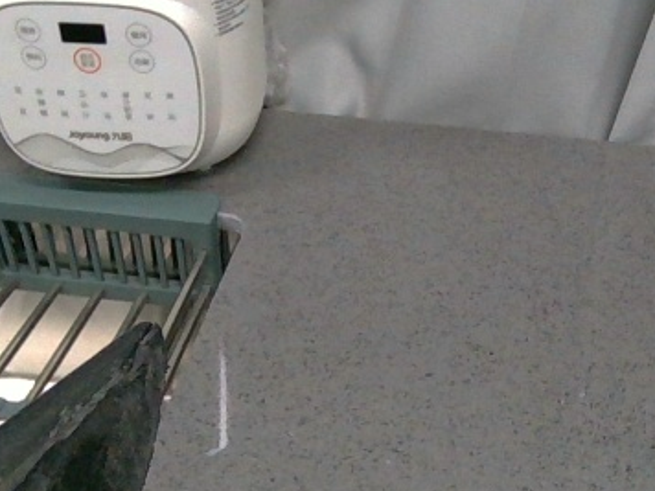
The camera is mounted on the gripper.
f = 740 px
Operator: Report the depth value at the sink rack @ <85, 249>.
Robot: About 616 mm.
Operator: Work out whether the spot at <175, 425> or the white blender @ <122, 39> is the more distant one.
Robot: The white blender @ <122, 39>.
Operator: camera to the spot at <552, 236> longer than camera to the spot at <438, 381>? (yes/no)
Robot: Yes.
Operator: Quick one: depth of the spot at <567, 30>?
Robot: About 619 mm.
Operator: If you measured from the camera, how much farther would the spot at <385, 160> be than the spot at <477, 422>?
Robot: About 240 mm.
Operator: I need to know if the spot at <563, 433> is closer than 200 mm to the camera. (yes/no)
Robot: No.
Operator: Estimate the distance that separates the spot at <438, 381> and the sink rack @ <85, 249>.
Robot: About 330 mm.
